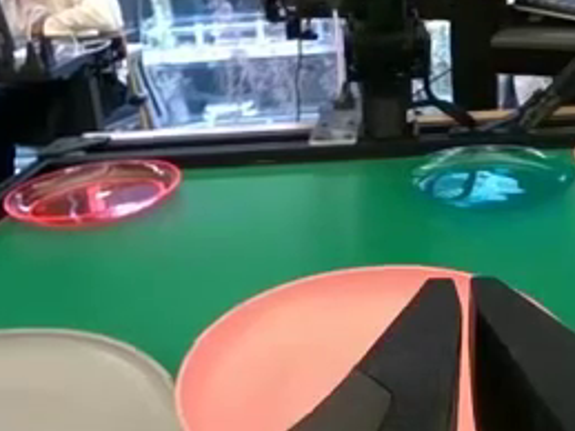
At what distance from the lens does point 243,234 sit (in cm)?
62.5

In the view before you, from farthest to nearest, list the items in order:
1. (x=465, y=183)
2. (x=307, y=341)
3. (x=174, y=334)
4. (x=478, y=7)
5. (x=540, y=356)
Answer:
(x=478, y=7) > (x=465, y=183) > (x=174, y=334) > (x=307, y=341) > (x=540, y=356)

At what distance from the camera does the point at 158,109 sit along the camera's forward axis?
3155mm

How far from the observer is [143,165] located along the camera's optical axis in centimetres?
79.2

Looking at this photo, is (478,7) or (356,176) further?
(478,7)

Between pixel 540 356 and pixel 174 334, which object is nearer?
pixel 540 356

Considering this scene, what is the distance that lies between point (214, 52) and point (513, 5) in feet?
8.34

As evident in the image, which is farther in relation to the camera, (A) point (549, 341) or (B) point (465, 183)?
(B) point (465, 183)

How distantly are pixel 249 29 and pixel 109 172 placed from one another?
9.060ft

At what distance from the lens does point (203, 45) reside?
3.46 meters

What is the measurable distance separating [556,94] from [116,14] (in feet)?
7.22

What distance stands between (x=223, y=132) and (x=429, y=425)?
82.4 centimetres

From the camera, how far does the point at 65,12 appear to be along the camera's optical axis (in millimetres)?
2549

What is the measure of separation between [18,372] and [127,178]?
340 mm

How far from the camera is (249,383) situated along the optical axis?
0.40 meters

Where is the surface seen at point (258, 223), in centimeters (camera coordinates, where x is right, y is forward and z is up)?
(-2.3, 64.7, -0.6)

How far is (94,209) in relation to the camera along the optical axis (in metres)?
0.71

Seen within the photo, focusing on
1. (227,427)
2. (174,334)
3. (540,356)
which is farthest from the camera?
(174,334)

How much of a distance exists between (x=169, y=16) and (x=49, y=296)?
305.8cm

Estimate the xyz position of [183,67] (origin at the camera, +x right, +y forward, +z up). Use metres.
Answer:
(-0.485, 3.502, 0.708)

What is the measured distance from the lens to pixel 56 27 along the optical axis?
251.0 cm

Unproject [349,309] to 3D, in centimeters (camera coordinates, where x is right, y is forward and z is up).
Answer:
(4.0, 45.1, -5.8)

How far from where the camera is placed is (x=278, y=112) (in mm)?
3529
